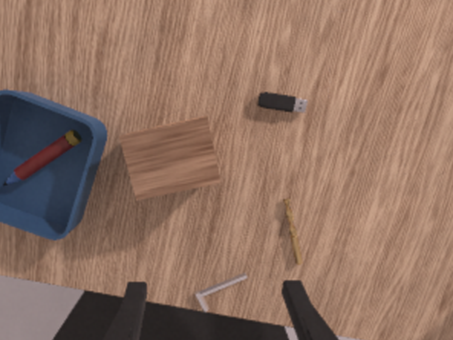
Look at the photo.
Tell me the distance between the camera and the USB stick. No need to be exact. 30cm
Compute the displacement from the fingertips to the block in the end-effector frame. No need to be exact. left: 3cm, up: 2cm, forward: 14cm
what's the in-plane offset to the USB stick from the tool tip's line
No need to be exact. right: 7cm, up: 6cm
